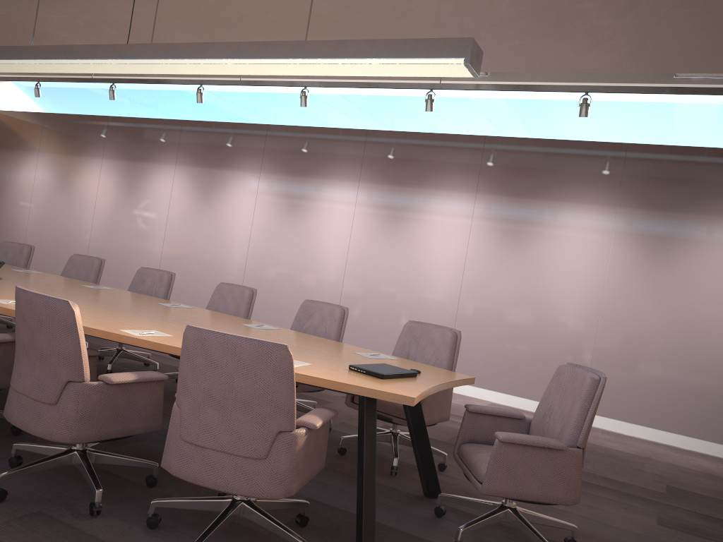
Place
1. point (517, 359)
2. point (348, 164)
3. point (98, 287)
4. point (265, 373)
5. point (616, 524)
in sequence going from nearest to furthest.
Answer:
1. point (265, 373)
2. point (616, 524)
3. point (98, 287)
4. point (517, 359)
5. point (348, 164)

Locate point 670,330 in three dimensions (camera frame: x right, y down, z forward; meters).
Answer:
(3.15, 0.61, 6.39)

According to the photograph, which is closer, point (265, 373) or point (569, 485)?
point (265, 373)

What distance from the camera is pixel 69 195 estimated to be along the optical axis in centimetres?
1037

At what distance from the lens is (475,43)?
3.23m

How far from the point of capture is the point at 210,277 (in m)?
8.99

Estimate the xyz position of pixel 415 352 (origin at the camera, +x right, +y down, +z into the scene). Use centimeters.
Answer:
(39, 60, 458)

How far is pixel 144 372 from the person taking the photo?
2.99 meters

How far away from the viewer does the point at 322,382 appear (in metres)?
2.90

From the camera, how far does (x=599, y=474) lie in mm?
4808

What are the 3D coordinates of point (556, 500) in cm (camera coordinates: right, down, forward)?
(92, 109, 296)

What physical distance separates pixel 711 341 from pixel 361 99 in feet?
16.8

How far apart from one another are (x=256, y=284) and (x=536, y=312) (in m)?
3.79

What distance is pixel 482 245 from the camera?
7293 mm

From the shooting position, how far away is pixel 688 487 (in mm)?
4856

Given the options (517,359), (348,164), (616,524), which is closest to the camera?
(616,524)

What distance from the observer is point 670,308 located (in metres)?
6.40

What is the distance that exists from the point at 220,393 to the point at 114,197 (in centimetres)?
832

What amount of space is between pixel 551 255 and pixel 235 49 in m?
4.39

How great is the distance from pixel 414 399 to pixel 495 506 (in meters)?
0.92

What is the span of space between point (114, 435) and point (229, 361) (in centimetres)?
87

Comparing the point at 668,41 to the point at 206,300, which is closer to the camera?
the point at 668,41

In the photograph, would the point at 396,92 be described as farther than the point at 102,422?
Yes
